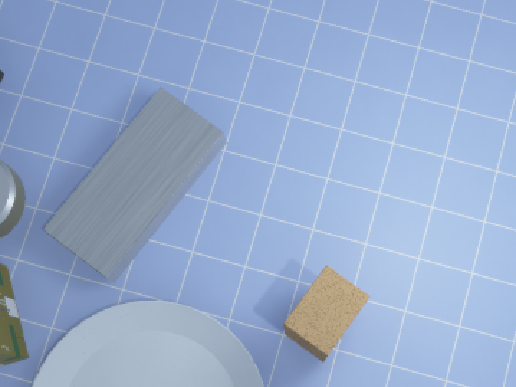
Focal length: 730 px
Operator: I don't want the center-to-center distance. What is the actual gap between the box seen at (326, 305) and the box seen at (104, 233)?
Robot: 6.3 inches
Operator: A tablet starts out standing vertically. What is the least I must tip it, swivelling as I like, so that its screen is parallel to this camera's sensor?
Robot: 74°
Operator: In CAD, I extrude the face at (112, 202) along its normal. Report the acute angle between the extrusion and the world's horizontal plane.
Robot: 90°
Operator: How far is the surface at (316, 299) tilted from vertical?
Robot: 90°
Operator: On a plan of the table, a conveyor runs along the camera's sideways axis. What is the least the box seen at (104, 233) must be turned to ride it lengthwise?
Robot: 53°
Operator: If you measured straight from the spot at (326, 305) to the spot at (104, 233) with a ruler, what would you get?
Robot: 9.0 inches
